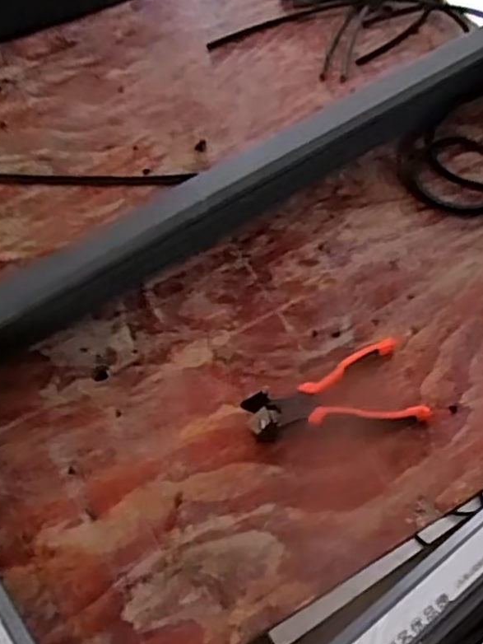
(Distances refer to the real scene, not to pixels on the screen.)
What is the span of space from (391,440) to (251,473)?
5.27 inches

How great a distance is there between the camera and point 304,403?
60.7 centimetres

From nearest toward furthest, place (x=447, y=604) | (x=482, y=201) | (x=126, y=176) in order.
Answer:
(x=447, y=604) → (x=482, y=201) → (x=126, y=176)

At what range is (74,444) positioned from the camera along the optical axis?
636 mm

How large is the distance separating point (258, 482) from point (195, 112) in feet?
1.766

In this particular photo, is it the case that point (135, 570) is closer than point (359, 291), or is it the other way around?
point (135, 570)

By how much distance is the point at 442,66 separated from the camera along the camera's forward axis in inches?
31.65

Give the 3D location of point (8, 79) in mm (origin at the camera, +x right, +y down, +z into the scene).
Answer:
(-304, -319, 980)

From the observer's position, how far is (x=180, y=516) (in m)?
0.581

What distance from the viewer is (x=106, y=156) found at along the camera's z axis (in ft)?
2.910

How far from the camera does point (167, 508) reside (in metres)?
0.586

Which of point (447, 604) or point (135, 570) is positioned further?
point (135, 570)

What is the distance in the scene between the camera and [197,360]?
0.682 metres

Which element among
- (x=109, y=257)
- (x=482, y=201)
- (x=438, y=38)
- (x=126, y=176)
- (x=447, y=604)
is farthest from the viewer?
(x=438, y=38)

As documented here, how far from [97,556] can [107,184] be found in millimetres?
460

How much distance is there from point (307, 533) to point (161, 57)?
73.1 centimetres

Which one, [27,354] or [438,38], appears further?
[438,38]

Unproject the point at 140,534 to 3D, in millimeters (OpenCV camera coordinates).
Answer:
(-86, 188, 576)

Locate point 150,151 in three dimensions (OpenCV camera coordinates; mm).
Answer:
(-107, -209, 884)

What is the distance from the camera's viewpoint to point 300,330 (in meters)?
0.687

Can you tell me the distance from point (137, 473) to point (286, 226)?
0.338 m

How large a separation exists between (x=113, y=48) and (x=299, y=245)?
0.462 m

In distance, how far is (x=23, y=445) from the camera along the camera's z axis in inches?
25.21
